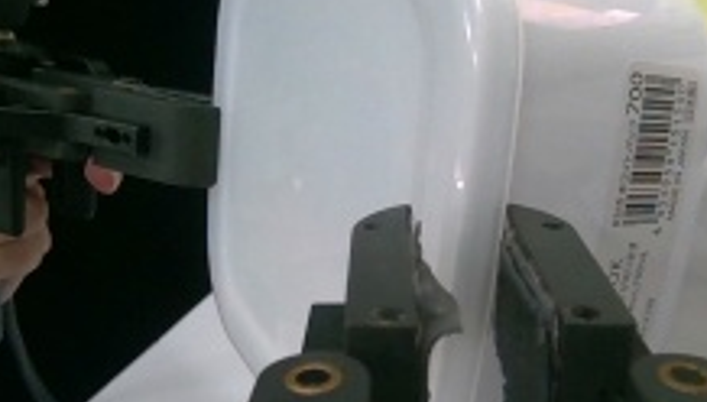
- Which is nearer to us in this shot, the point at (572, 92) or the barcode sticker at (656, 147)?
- the point at (572, 92)
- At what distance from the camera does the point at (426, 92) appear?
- roughly 113 mm
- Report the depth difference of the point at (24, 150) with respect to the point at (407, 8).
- roughly 101 mm
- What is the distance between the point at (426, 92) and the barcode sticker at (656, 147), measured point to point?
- roughly 63 mm
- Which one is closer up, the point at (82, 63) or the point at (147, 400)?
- the point at (82, 63)
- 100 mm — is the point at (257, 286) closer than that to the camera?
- no
